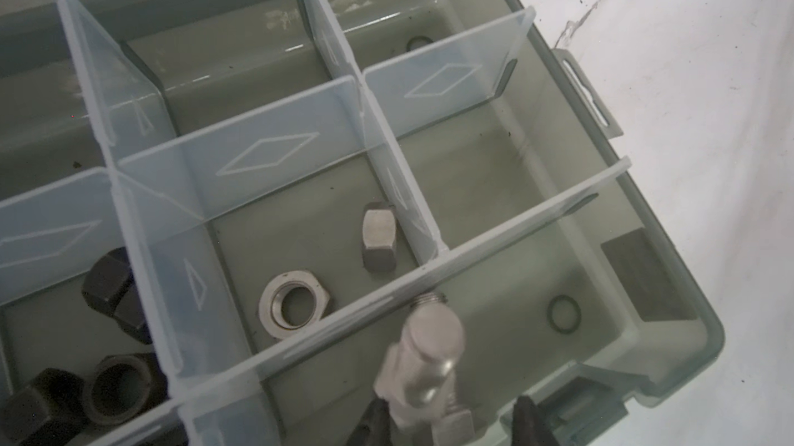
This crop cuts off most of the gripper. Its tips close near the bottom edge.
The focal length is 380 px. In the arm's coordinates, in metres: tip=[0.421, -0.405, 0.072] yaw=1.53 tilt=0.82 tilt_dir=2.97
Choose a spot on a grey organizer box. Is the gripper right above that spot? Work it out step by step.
Grey organizer box: pixel (241, 160)
Where the gripper would land: (427, 396)
Error right in the picture ≈ -0.069 m
Error up in the picture ≈ 0.074 m
Picture right, in the arm's axes = (cos(yaw), sin(yaw)) = (cos(1.53), sin(1.53)) = (0.041, 0.999)
Picture up, in the arm's axes = (-sin(yaw), cos(yaw)) = (-0.999, 0.041)
Move = error right × picture right + error up × picture up = -0.069 × (0.041, 0.999) + 0.074 × (-0.999, 0.041) = (-0.077, -0.066) m
Goal = tip + move = (0.421, -0.405) + (-0.077, -0.066) = (0.344, -0.471) m
Distance to move = √((-0.077)² + (-0.066)²) = 0.101 m
Lined up (within 0.02 m)? 0.101 ≥ 0.02, so no
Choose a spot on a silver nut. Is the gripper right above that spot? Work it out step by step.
Silver nut: pixel (378, 218)
Where the gripper would land: (427, 396)
Error right in the picture ≈ -0.022 m
Error up in the picture ≈ 0.060 m
Picture right, in the arm's axes = (cos(yaw), sin(yaw)) = (cos(1.53), sin(1.53)) = (0.041, 0.999)
Picture up, in the arm's axes = (-sin(yaw), cos(yaw)) = (-0.999, 0.041)
Move = error right × picture right + error up × picture up = -0.022 × (0.041, 0.999) + 0.060 × (-0.999, 0.041) = (-0.061, -0.020) m
Goal = tip + move = (0.421, -0.405) + (-0.061, -0.020) = (0.360, -0.425) m
Distance to move = √((-0.061)² + (-0.020)²) = 0.064 m
Lined up (within 0.02 m)? 0.064 ≥ 0.02, so no
